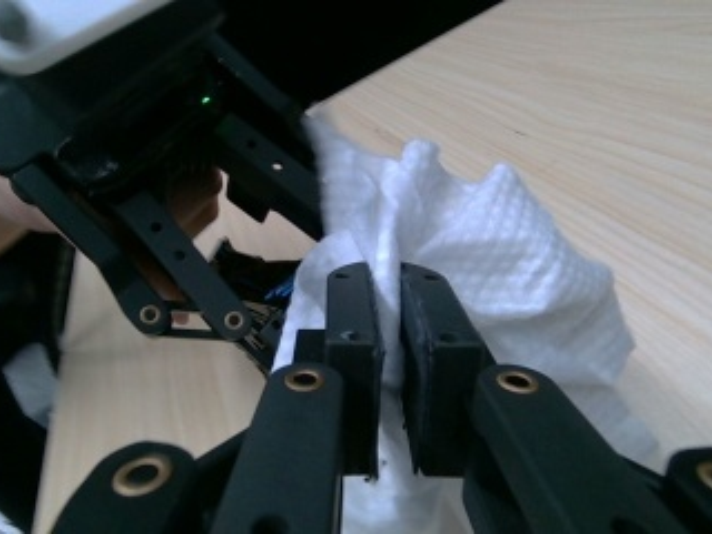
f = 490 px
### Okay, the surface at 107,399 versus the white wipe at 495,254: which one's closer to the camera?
The white wipe at 495,254.

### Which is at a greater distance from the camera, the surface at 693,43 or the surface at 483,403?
The surface at 693,43.

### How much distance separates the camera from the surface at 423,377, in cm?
About 7.4 cm.

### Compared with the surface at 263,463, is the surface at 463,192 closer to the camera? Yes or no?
No.

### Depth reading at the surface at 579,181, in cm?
About 26.7 cm.

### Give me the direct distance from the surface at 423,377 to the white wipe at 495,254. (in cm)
About 4.6 cm.

